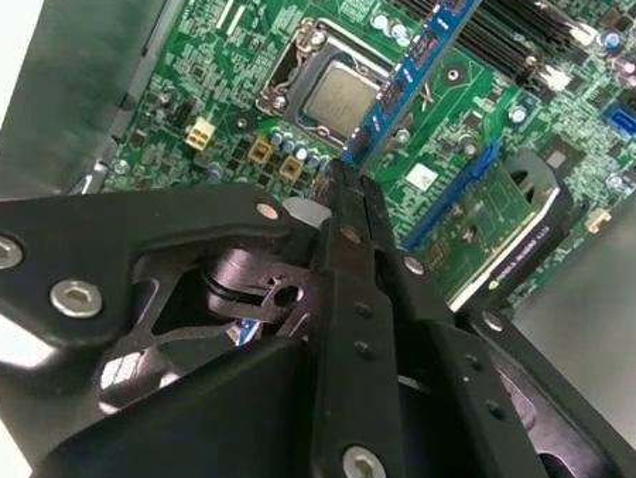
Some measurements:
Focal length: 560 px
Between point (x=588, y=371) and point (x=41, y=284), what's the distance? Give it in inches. 10.7 inches
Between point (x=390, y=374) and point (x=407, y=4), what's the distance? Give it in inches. 8.3 inches
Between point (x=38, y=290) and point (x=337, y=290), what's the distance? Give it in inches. 1.9 inches
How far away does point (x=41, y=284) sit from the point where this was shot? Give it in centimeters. 7.2 centimeters
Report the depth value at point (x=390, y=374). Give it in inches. 3.3 inches
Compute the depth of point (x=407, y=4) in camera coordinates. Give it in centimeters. 25.2 centimeters
